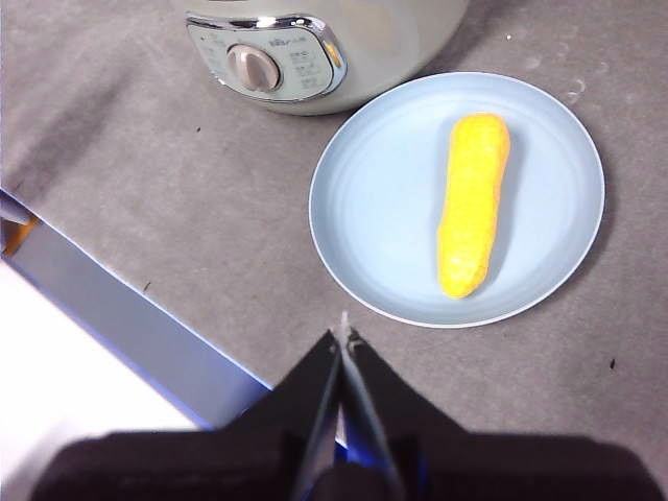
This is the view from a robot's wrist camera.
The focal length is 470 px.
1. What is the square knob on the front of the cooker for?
The knob is round, not square.
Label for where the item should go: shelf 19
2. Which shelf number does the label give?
Shelf 19
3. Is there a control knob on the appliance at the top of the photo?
Yes, the appliance has a control knob on its front.
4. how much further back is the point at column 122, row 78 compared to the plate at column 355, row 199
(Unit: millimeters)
150mm
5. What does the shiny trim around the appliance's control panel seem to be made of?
Metal or chrome-look plastic
